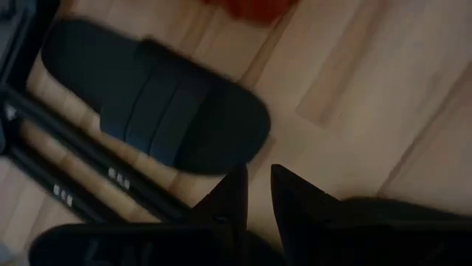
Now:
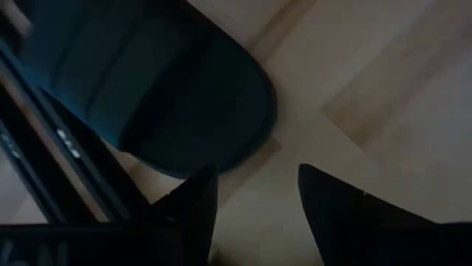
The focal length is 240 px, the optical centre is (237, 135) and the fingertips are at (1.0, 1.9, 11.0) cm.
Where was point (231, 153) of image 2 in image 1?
[245, 152]
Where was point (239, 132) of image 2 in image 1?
[247, 137]
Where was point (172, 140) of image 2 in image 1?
[203, 153]
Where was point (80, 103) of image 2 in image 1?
[145, 139]
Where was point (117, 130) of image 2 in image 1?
[173, 153]
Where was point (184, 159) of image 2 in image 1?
[214, 164]
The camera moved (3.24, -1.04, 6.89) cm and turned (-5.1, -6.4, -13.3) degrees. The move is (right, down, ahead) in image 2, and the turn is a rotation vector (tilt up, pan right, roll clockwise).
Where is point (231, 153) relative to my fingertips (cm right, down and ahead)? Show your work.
In image 1: (245, 152)
Lens distortion: small
Corrected for the turn = (245, 152) rotated by (5.1, 6.4, 13.3) degrees = (270, 135)
Parallax in x = 270 - 231 = 39 px
Pixels from centre = 270 - 237 = 33 px
Depth = (focal length * move right - pixels from centre * move ahead) / parallax = (240 * 3.24 - 33 * 6.89) / 39 = (777.6 - 227.37) / 39 = 550.23 / 39 = 14.1 cm
Right of the camera = (x - centre x) * depth / focal length = (231 - 237) * 14.1 / 240 = -0.4 cm
Down from the camera = (y - centre y) * depth / focal length = (153 - 135) * 14.1 / 240 = 1.1 cm
Offset = (right, down, depth) - fingertips = (-0.4, 1.1, 14.1) - (1.0, 1.9, 11.0) = (-1.4, -0.8, 3.1) cm
Between the fingers? no
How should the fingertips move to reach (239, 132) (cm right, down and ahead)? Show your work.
In image 1: (247, 137)
Lens distortion: small
Corrected for the turn = (247, 137) rotated by (5.1, 6.4, 13.3) degrees = (276, 121)
Parallax in x = 276 - 239 = 37 px
Pixels from centre = 276 - 237 = 39 px
Depth = (focal length * move right - pixels from centre * move ahead) / parallax = (240 * 3.24 - 39 * 6.89) / 37 = (777.6 - 268.71) / 37 = 508.89 / 37 = 13.8 cm
Right of the camera = (x - centre x) * depth / focal length = (239 - 237) * 13.8 / 240 = 0.1 cm
Down from the camera = (y - centre y) * depth / focal length = (132 - 135) * 13.8 / 240 = -0.2 cm
Offset = (right, down, depth) - fingertips = (0.1, -0.2, 13.8) - (1.0, 1.9, 11.0) = (-0.9, -2.1, 2.8) cm
Between the fingers? no
